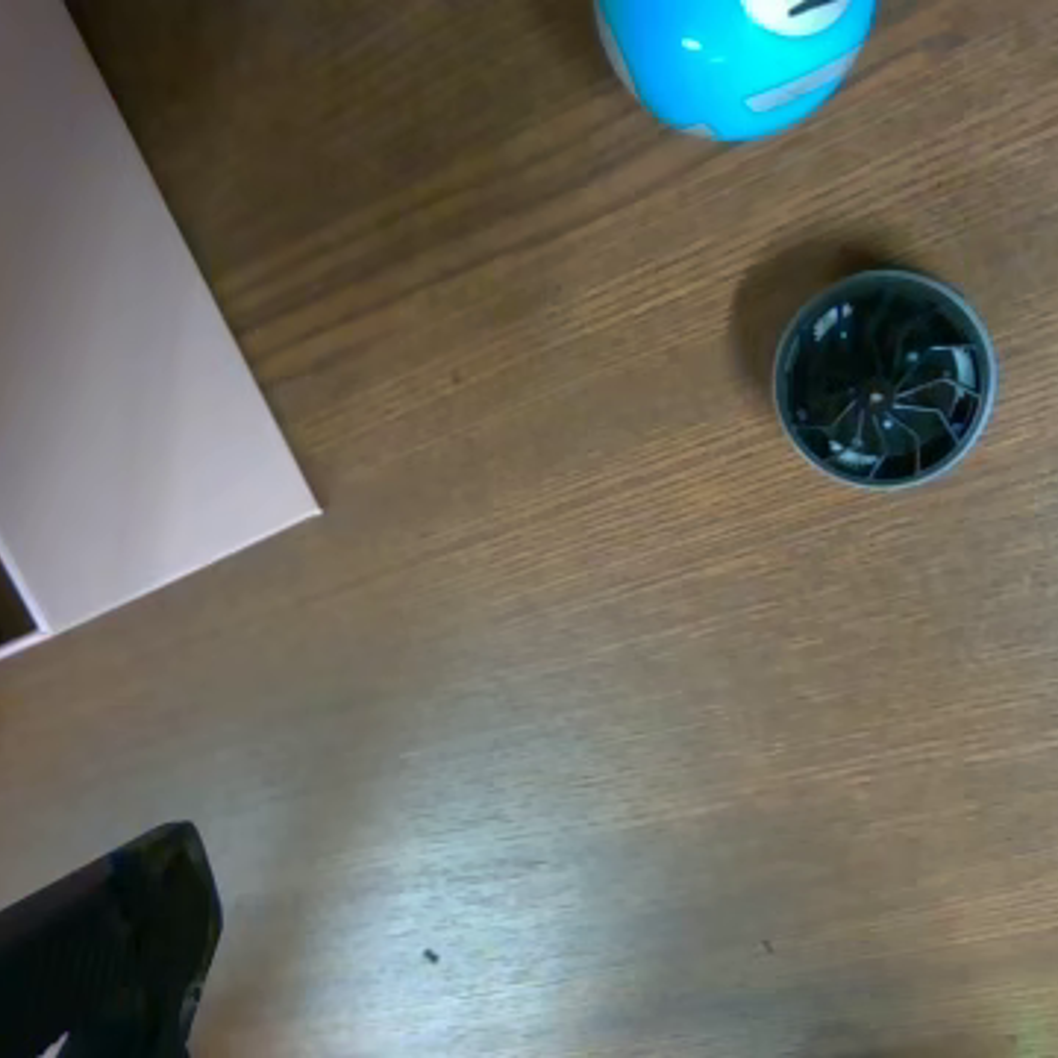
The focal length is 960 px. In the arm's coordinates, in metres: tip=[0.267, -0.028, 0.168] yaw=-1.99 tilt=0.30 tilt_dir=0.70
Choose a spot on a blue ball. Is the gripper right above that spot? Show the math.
Blue ball: at (730, 63)
Where the gripper would land: (847, 483)
Error right in the picture: about -0.024 m
Error up in the picture: about 0.094 m
Picture right, in the arm's axes = (cos(yaw), sin(yaw)) = (cos(-1.99), sin(-1.99)) = (-0.407, -0.913)
Picture up, in the arm's axes = (-sin(yaw), cos(yaw)) = (0.913, -0.407)
Move = error right * picture right + error up * picture up = -0.024 * (-0.407, -0.913) + 0.094 * (0.913, -0.407) = (0.096, -0.016) m
Goal = tip + move = (0.267, -0.028) + (0.096, -0.016) = (0.363, -0.044) m
Distance to move = sqrt(0.096^2 + (-0.016)^2) = 0.097 m
Lined up (within 0.02 m)? 0.097 >= 0.02, so no
